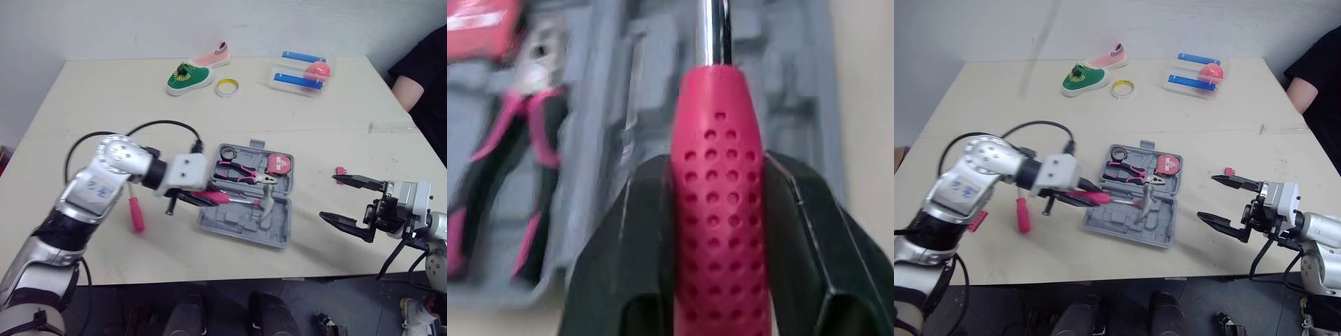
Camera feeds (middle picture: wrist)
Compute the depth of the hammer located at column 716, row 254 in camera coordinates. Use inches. Looks like 3.2 in.
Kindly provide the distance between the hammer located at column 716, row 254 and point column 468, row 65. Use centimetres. They're about 22.3 cm apart.
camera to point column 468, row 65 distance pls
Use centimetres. That's 24.3 cm.
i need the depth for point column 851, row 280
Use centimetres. Roughly 5.5 cm from the viewpoint.
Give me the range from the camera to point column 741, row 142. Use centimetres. Maybe 8.6 cm.
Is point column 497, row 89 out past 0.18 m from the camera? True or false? true
